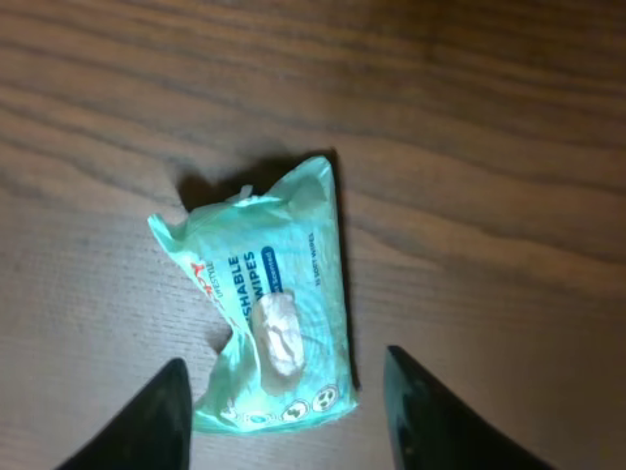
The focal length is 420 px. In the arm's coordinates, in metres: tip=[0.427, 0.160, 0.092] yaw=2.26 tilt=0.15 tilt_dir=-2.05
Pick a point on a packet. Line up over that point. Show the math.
Packet: at (254, 243)
Spot straight below the gripper: (286, 276)
Gap right in the picture ≈ -0.012 m
Gap up in the picture ≈ 0.012 m
Picture right, in the arm's axes = (cos(yaw), sin(yaw)) = (cos(2.26), sin(2.26)) = (-0.636, 0.772)
Picture up, in the arm's axes = (-sin(yaw), cos(yaw)) = (-0.772, -0.636)
Move = gap right * picture right + gap up * picture up = -0.012 * (-0.636, 0.772) + 0.012 * (-0.772, -0.636) = (-0.002, -0.017) m
Goal = tip + move = (0.427, 0.160) + (-0.002, -0.017) = (0.425, 0.143) m
Distance to move = sqrt((-0.002)^2 + (-0.017)^2) = 0.017 m
Lined up before the move (within 0.02 m)? 0.017 < 0.02, so yes
